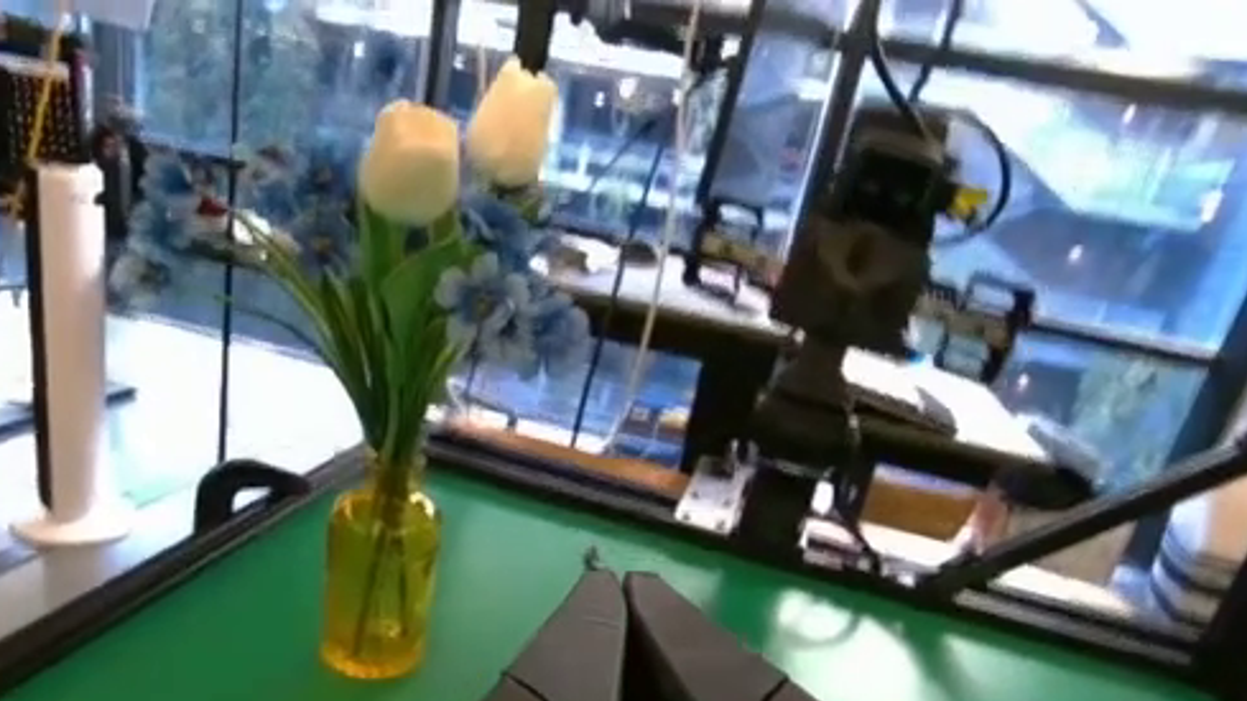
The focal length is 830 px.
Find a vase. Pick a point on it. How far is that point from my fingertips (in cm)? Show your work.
Where the fingertips would meet: pixel (621, 614), depth ≈ 11.0 cm
Vase: pixel (381, 521), depth ≈ 46.2 cm
Forward = object depth − fingertip depth = 46.2 − 11.0 = 35.2 cm
Right of the fingertips ≈ -10.1 cm
Down from the fingertips ≈ 0.9 cm
Distance = √(forward² + right² + down²) = √(35.2² + (-10.1)² + 0.9²) = 36.6 cm
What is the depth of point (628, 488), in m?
0.82
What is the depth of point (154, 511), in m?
2.43
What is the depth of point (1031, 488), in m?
1.02
